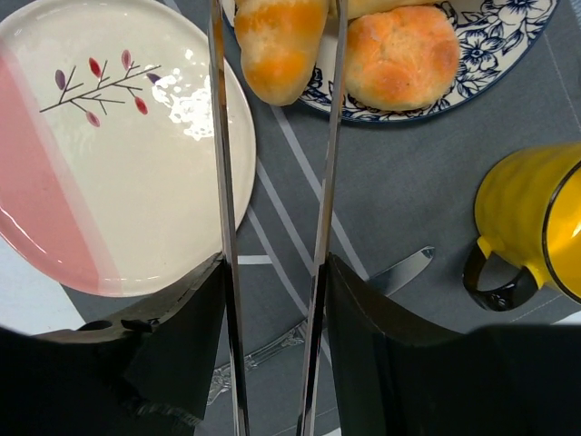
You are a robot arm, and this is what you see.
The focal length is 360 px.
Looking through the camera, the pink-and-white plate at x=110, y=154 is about 255 mm away.
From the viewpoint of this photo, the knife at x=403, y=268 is 263 mm away.
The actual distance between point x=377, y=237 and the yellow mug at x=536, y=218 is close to 103 mm.
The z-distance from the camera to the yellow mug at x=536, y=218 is 180 mm.
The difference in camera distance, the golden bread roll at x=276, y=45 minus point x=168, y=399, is 106 mm.
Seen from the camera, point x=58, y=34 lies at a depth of 240 mm.
